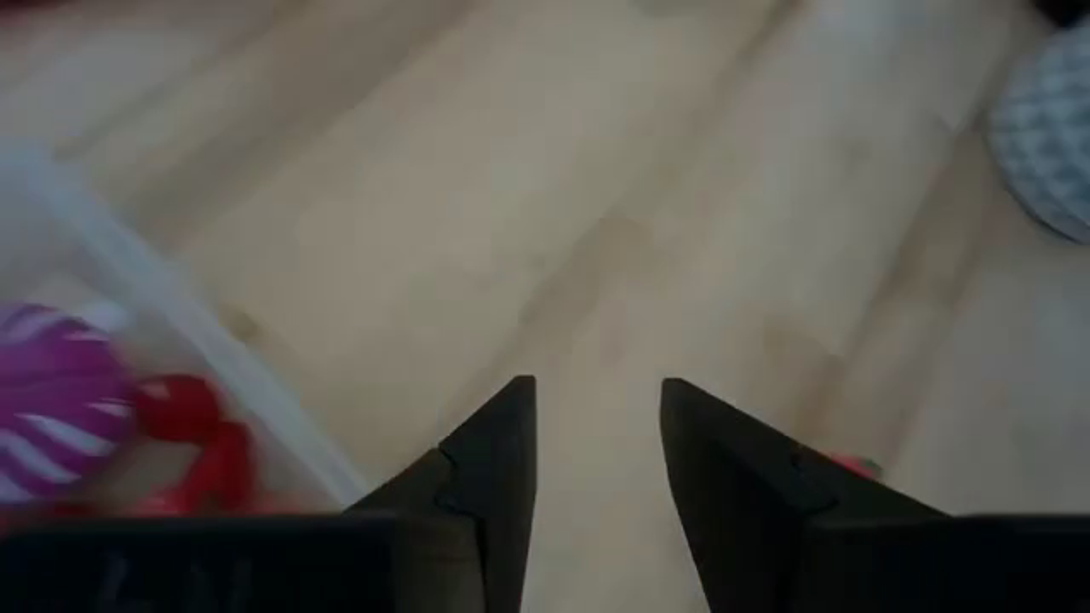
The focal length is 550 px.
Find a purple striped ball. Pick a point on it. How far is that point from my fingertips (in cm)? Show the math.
Where the fingertips would meet: at (600, 408), depth ≈ 11.0 cm
Purple striped ball: at (65, 414), depth ≈ 14.4 cm
Ahead = object depth - fingertip depth = 14.4 - 11.0 = 3.4 cm
Right of the fingertips ≈ -13.7 cm
Down from the fingertips ≈ 0.8 cm
Straight-line distance = sqrt(ahead^2 + right^2 + down^2) = sqrt(3.4^2 + (-13.7)^2 + 0.8^2) = 14.1 cm
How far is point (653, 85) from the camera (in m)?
0.28
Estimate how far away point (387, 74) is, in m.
0.24
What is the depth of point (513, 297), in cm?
23.1
